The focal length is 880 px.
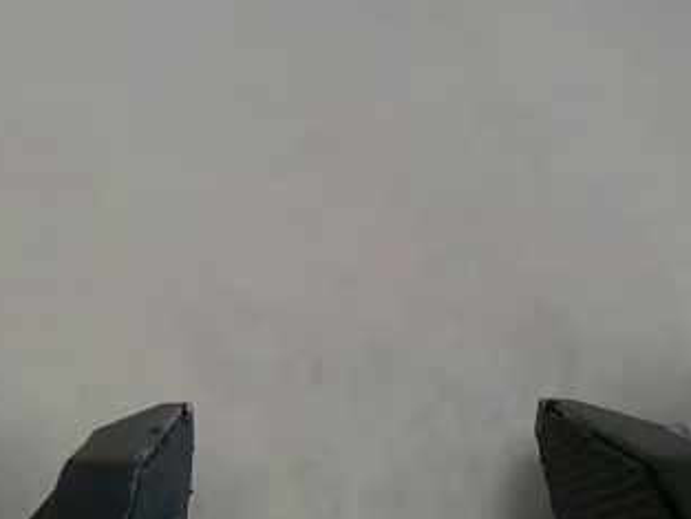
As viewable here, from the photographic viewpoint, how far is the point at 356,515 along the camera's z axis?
6.76 inches

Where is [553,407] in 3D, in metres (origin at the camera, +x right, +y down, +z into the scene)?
(0.024, 0.017, 0.103)

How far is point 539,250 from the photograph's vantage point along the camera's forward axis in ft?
0.869

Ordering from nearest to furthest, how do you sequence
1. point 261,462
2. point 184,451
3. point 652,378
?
point 184,451 < point 261,462 < point 652,378

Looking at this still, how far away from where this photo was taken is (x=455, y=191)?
0.265 m

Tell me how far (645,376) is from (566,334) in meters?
0.025

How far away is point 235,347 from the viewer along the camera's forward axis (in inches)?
7.34

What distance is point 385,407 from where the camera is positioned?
196mm

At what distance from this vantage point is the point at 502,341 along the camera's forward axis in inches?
9.04

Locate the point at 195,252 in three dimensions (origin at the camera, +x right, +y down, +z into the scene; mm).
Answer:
(-34, -1, 199)

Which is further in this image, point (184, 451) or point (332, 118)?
point (332, 118)

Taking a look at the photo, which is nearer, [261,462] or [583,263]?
[261,462]

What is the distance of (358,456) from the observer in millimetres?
183

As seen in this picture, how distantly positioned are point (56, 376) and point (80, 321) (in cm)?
1.5

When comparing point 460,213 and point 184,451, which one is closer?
point 184,451

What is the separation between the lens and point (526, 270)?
10.05 inches

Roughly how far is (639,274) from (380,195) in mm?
90

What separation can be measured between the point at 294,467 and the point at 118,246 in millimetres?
62

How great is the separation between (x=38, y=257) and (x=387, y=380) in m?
0.082

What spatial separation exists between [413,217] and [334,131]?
3.5 centimetres

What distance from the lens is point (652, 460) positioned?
7.8 cm

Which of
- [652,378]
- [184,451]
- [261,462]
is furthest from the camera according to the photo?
[652,378]

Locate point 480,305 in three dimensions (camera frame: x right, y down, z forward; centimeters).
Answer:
(3.5, 1.3, 23.5)
